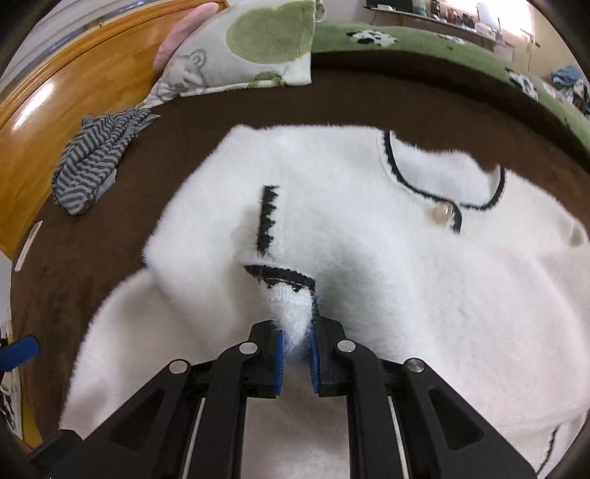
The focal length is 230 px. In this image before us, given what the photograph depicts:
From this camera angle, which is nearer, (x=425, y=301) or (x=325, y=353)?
(x=325, y=353)

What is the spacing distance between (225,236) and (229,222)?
0.013 m

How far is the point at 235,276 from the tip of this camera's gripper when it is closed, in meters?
0.042

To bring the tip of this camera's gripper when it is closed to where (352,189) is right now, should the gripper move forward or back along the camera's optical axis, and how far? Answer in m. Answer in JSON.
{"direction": "forward", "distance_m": 0.060}

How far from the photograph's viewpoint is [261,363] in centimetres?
7.2

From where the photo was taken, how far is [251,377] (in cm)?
6.6

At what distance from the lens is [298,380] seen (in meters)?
0.099

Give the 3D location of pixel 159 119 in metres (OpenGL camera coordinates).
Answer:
(-0.359, 0.336, -0.457)

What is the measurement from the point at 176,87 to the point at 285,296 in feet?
2.480

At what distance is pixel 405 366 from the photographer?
0.065 m

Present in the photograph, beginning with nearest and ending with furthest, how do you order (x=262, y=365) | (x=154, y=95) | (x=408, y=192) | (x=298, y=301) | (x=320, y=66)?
1. (x=262, y=365)
2. (x=298, y=301)
3. (x=408, y=192)
4. (x=320, y=66)
5. (x=154, y=95)

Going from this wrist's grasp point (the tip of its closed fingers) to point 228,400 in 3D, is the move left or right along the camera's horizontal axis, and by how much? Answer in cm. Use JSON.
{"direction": "left", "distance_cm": 2.0}

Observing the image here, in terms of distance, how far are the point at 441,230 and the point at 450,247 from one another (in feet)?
0.063

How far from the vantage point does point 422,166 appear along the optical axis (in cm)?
19.8

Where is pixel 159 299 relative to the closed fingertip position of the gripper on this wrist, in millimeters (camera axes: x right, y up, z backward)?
(-104, -4, -20)

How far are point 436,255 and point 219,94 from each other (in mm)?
585

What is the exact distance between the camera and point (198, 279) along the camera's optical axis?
0.449 feet

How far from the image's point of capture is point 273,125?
30.4 cm

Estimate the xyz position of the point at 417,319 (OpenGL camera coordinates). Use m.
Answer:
(0.062, -0.037, -0.098)

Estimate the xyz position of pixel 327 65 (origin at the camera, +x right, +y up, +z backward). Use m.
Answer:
(0.085, 0.465, -0.444)

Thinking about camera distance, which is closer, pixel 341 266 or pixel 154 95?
pixel 341 266

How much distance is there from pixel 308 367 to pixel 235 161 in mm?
183

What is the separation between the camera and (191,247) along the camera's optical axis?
0.148 metres

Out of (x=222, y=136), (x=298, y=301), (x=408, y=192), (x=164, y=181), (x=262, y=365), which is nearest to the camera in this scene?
(x=262, y=365)

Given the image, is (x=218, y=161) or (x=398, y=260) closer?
(x=398, y=260)

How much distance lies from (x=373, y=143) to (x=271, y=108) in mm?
222

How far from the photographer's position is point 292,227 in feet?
0.408
